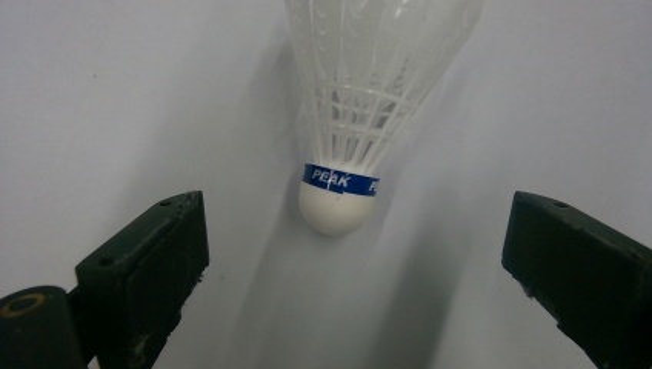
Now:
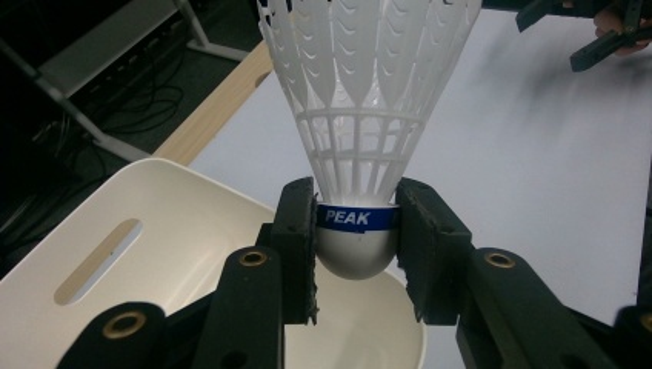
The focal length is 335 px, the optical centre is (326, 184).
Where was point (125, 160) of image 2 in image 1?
out of view
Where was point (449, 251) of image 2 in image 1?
on the gripper
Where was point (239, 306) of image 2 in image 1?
on the gripper
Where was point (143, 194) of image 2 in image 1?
out of view
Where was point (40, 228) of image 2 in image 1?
out of view
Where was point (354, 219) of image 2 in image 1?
moved
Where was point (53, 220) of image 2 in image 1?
out of view
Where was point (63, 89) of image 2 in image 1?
out of view
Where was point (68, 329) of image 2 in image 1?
out of view
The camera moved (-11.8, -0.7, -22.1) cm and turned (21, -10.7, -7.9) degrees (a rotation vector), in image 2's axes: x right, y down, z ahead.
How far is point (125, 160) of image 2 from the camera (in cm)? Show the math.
Match in image 1: out of view, so can't triangulate
Depth by eye ≈ 151.5 cm
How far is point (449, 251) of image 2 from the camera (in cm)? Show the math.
Match in image 1: it moves with the camera, so can't triangulate
Depth by eye ≈ 7.2 cm
